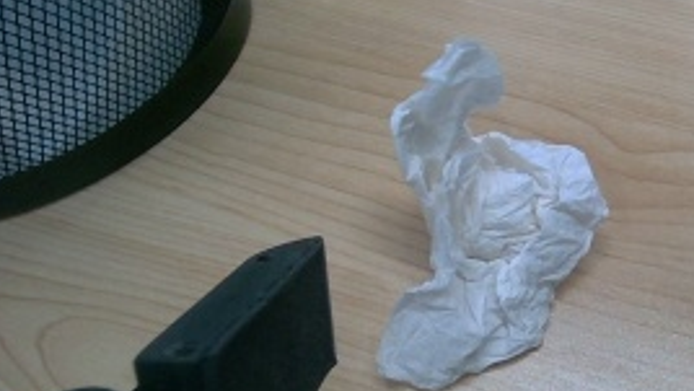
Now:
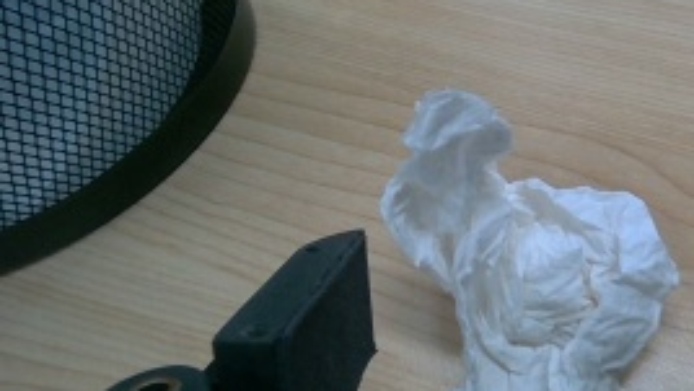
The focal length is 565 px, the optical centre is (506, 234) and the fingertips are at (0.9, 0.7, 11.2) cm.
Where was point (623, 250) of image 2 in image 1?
[563, 185]
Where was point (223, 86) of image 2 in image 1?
[221, 56]
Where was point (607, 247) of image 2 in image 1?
[551, 183]
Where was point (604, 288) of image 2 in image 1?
[546, 215]
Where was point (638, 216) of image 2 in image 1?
[578, 163]
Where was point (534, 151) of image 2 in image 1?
[495, 113]
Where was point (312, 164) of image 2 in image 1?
[301, 122]
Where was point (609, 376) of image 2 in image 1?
[546, 287]
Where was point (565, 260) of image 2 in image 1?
[518, 189]
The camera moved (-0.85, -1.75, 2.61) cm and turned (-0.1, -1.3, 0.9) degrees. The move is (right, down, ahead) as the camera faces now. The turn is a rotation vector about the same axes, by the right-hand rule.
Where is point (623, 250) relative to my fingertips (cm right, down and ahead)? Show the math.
Match in image 1: (563, 185)
Lens distortion: small
Corrected for the turn = (563, 185) rotated by (0.1, 1.3, -0.9) degrees = (575, 183)
Disparity in y = 183 - 250 = -67 px
Pixels from centre = 183 - 234 = -51 px
Depth = (focal length * move down - pixels from centre * move ahead) / disparity = (565 * (-1.75) - (-51) * 2.61) / (-67) = (-988.75 - (-133.11)) / (-67) = -855.64 / (-67) = 12.8 cm
Right of the camera = (x - centre x) * depth / focal length = (623 - 506) * 12.8 / 565 = 2.7 cm
Down from the camera = (y - centre y) * depth / focal length = (250 - 234) * 12.8 / 565 = 0.4 cm
Offset = (right, down, depth) - fingertips = (2.7, 0.4, 12.8) - (0.9, 0.7, 11.2) = (1.8, -0.3, 1.6) cm
Would closing now pinch that exact spot? no
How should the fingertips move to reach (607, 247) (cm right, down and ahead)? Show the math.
Match in image 1: (551, 183)
Lens distortion: small
Corrected for the turn = (551, 183) rotated by (0.1, 1.3, -0.9) degrees = (563, 181)
Disparity in y = 181 - 247 = -66 px
Pixels from centre = 181 - 234 = -53 px
Depth = (focal length * move down - pixels from centre * move ahead) / disparity = (565 * (-1.75) - (-53) * 2.61) / (-66) = (-988.75 - (-138.33)) / (-66) = -850.42 / (-66) = 12.9 cm
Right of the camera = (x - centre x) * depth / focal length = (607 - 506) * 12.9 / 565 = 2.3 cm
Down from the camera = (y - centre y) * depth / focal length = (247 - 234) * 12.9 / 565 = 0.3 cm
Offset = (right, down, depth) - fingertips = (2.3, 0.3, 12.9) - (0.9, 0.7, 11.2) = (1.4, -0.4, 1.7) cm
Would closing now pinch that exact spot? no
